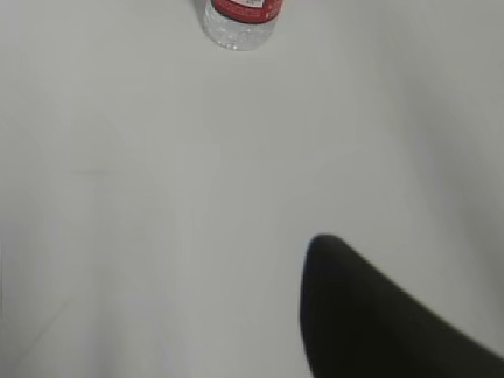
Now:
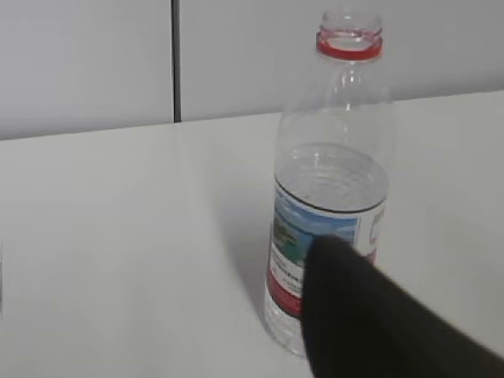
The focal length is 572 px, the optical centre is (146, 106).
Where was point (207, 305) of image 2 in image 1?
[162, 11]
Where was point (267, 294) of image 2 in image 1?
[209, 2]
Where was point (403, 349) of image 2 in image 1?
on the gripper
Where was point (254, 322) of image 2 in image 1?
[195, 25]
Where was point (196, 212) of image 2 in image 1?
out of view
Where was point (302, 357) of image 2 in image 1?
[225, 49]
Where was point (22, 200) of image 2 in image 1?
out of view
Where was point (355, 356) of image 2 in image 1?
on the gripper
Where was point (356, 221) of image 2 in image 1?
out of view
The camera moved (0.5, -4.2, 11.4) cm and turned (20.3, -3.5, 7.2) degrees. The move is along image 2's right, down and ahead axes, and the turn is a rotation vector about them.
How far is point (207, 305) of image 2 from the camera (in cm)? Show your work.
Match in image 1: (162, 11)
Lens distortion: small
With the camera's turn undone = (162, 11) rotated by (-20.3, 3.5, -7.2) degrees = (198, 212)
Shift in y = 212 - 305 = -93 px
Pixels from centre = 212 - 106 = 106 px
Depth = (focal length * move down - pixels from centre * move ahead) / shift = (572 * (-4.2) - 106 * 11.4) / (-93) = (-2402.4 - 1208.4) / (-93) = -3610.8 / (-93) = 38.8 cm
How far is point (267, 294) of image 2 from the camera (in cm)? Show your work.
Match in image 1: (209, 2)
Lens distortion: small
With the camera's turn undone = (209, 2) rotated by (-20.3, 3.5, -7.2) degrees = (244, 197)
Shift in y = 197 - 294 = -97 px
Pixels from centre = 197 - 106 = 91 px
Depth = (focal length * move down - pixels from centre * move ahead) / shift = (572 * (-4.2) - 91 * 11.4) / (-97) = (-2402.4 - 1037.4) / (-97) = -3439.8 / (-97) = 35.5 cm
